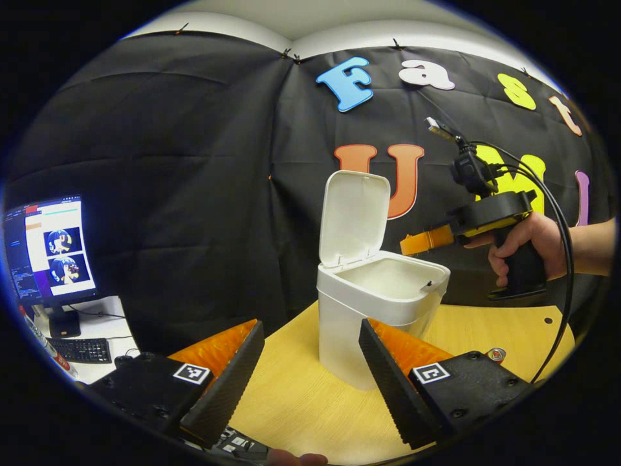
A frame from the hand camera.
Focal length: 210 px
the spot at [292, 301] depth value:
86.7 centimetres.
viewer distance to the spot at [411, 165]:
59.5 centimetres.
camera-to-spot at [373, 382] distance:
27.6 centimetres.
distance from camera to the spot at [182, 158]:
55.1 centimetres.
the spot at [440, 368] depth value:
5.8 centimetres.
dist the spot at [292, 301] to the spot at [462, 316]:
69.3 centimetres.
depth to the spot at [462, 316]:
49.3 centimetres.
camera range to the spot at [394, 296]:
44.1 centimetres.
